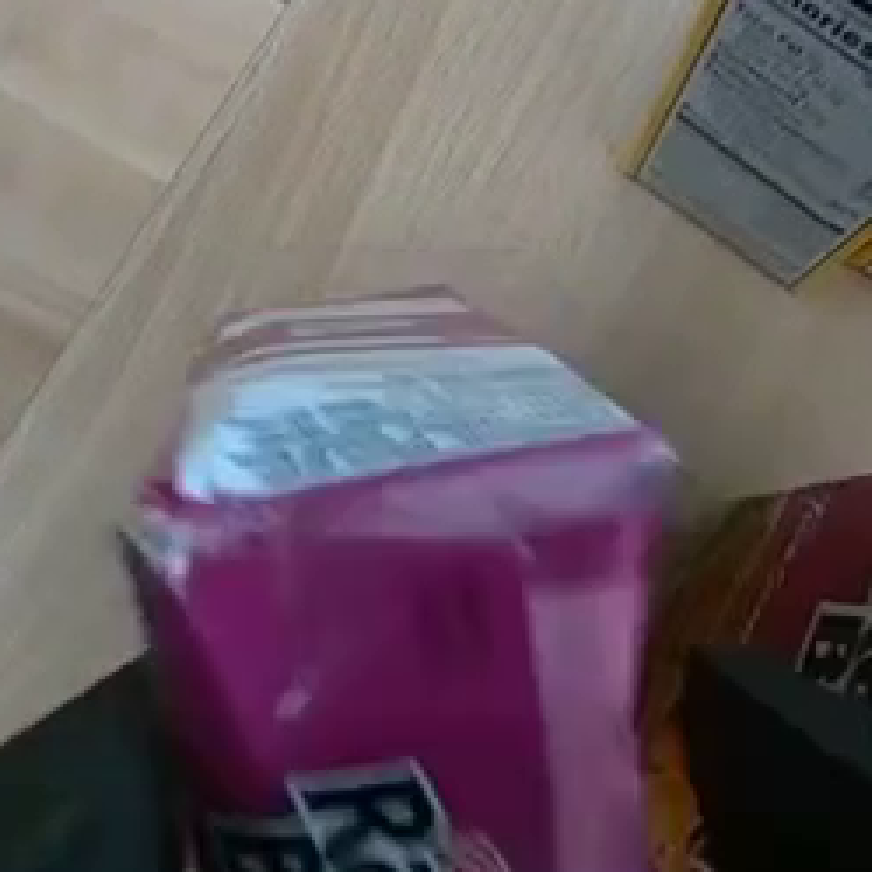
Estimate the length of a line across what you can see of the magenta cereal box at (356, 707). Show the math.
Physical span ≈ 3.6 cm
Opposite edges: (172, 711), (634, 703)
Span in the image = sqrt((634 - 172)^2 + (711 - 703)^2) = 462 px
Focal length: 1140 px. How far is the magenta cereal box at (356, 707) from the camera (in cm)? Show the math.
Distance from the camera = focal length * physical span / span in the image = 1140 * 3.6 / 462 = 8.9 cm
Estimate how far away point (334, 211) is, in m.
0.222
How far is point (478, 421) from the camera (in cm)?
9.5
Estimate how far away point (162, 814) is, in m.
0.088
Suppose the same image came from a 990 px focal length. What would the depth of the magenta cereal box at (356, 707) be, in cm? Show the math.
Distance from the camera = focal length * physical span / span in the image = 990 * 3.6 / 462 = 7.7 cm
